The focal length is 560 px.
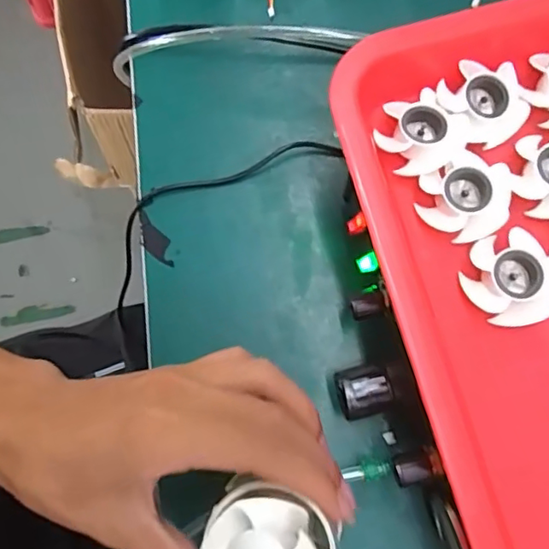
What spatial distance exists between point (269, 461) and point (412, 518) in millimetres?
141

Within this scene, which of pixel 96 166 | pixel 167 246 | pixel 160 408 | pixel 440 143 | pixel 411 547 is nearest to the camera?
pixel 160 408

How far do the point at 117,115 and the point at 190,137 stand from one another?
1.272ft

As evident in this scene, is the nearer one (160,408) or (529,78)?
(160,408)

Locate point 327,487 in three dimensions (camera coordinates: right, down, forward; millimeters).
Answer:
(20, 83, 220)

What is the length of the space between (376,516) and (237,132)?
0.250 meters

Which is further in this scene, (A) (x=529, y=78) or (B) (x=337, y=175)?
(B) (x=337, y=175)

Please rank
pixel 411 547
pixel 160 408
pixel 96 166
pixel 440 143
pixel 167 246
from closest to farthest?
1. pixel 160 408
2. pixel 440 143
3. pixel 411 547
4. pixel 167 246
5. pixel 96 166

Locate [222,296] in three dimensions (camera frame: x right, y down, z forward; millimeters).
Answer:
(-33, 13, 349)

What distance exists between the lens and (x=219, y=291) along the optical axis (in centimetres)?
34.9

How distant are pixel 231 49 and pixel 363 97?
145mm

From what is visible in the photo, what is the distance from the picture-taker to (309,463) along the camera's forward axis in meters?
0.223

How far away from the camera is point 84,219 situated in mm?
1120

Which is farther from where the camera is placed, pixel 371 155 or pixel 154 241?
pixel 154 241

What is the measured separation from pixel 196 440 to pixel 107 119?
59.3cm

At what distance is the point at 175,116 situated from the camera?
0.375 m

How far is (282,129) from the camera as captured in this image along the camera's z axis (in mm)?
367

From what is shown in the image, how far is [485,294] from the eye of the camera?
0.871 ft

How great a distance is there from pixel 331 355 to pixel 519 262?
0.122 m

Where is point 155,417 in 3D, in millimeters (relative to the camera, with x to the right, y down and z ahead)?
(-46, 55, 216)

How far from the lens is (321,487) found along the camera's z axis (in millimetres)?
219

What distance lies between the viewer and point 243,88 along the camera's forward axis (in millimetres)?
379

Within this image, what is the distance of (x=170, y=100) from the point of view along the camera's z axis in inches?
14.91
